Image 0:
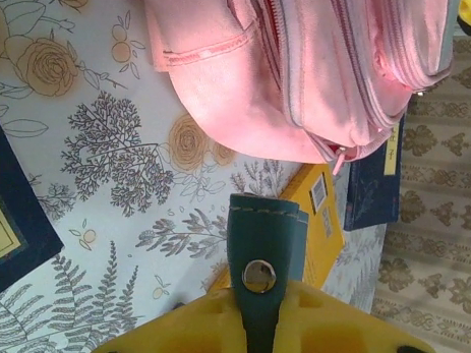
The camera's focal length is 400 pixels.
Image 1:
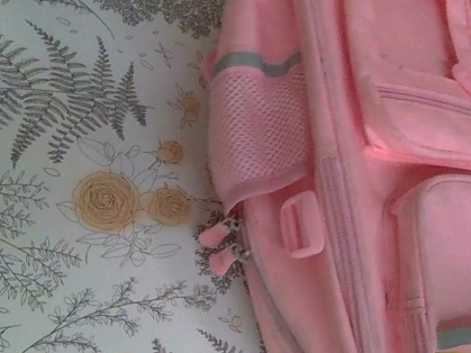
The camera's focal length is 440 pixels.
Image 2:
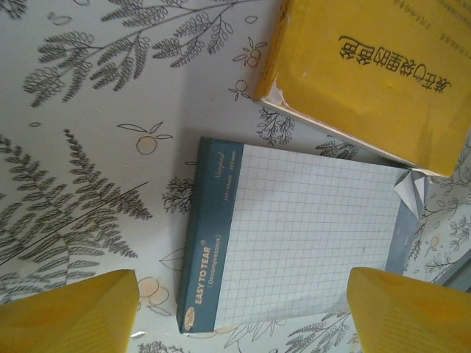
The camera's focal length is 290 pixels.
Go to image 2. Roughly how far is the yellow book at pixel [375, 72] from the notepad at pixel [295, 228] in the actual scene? Roughly 3.6 in.
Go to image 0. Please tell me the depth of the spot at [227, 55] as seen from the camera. Roughly 7.4 in.
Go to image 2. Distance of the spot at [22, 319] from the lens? Roughly 2.6 in.
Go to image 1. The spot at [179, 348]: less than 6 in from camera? No.
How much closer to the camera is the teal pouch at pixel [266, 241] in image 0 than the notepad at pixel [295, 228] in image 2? 2.6 in.
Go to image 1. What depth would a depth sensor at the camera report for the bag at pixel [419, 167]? Roughly 10.0 in.
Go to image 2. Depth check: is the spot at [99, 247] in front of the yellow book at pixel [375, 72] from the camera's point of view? Yes.
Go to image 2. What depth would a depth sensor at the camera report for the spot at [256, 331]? Roughly 6.5 in.
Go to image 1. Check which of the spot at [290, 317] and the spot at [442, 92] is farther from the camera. The spot at [442, 92].
